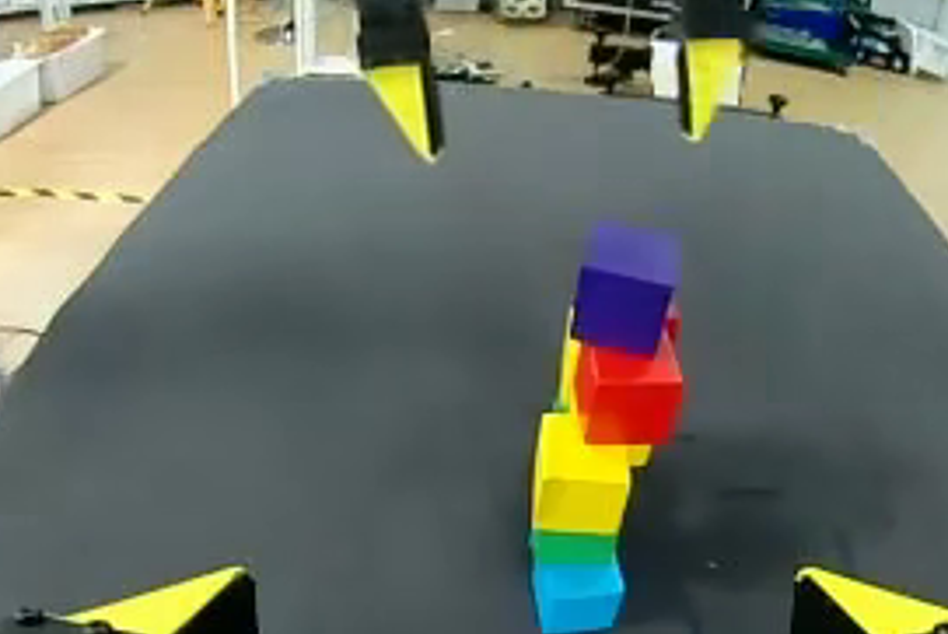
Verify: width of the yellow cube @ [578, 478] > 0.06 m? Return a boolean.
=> false
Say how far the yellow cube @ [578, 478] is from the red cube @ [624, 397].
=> It's about 0.031 m.
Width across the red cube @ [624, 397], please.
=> 0.035 m or so.
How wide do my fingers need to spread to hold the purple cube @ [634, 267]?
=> Looks like 0.030 m.
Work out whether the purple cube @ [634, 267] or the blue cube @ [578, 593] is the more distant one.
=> It's the blue cube.
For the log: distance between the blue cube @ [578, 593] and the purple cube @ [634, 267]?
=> Roughly 0.127 m.
